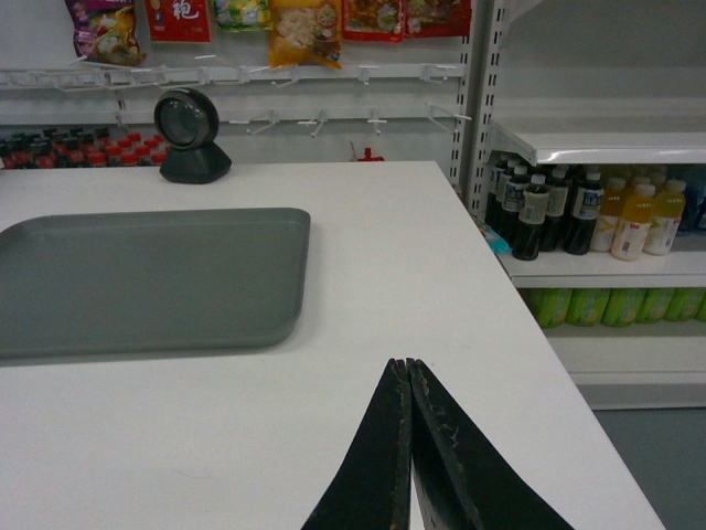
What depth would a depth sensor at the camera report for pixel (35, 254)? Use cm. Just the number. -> 48.8
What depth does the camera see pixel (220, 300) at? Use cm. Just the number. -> 40.4
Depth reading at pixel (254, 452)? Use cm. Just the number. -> 27.0
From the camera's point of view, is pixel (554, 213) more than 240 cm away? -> nope
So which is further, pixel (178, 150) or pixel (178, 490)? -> pixel (178, 150)
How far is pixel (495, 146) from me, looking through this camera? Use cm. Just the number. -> 116.8
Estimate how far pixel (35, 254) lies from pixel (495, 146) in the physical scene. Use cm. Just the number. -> 103.5
